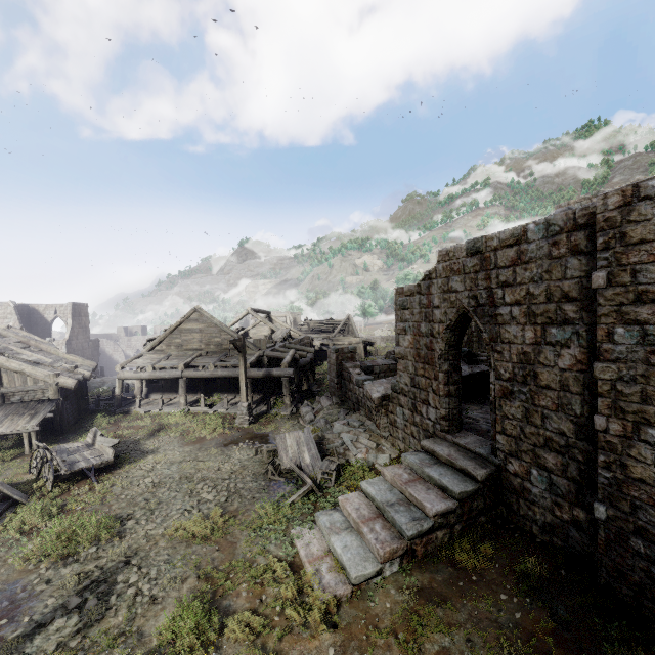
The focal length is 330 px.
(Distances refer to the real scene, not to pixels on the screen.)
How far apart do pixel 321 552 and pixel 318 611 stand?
1.48 metres

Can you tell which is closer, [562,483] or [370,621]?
[370,621]

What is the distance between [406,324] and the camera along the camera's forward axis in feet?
39.9

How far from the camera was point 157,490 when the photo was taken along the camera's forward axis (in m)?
11.3

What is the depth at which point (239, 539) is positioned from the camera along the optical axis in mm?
8656

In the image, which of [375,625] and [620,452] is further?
[375,625]

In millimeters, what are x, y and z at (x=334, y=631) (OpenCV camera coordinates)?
(129, 5916, 6363)

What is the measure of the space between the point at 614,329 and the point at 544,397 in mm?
2256

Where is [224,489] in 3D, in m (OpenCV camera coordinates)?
(-3.49, 5.50, 11.10)

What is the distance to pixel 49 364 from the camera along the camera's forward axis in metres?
18.8

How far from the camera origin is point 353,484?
36.4ft

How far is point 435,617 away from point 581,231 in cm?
805

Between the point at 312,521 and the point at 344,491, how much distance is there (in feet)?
5.51

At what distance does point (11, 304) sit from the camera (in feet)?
105

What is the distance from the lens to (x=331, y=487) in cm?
1092

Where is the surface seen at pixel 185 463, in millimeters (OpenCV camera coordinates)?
(-5758, 5509, 13305)

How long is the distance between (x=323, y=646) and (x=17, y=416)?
1753 centimetres

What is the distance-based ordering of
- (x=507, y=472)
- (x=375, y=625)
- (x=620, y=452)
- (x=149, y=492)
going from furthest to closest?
(x=149, y=492) → (x=507, y=472) → (x=375, y=625) → (x=620, y=452)

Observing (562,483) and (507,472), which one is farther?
(507,472)

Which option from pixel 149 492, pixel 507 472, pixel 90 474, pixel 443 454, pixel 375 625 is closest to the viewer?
pixel 375 625

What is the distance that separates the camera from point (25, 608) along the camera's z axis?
6.81 meters

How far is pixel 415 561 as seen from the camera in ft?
25.2

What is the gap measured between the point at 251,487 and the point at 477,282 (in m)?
9.77
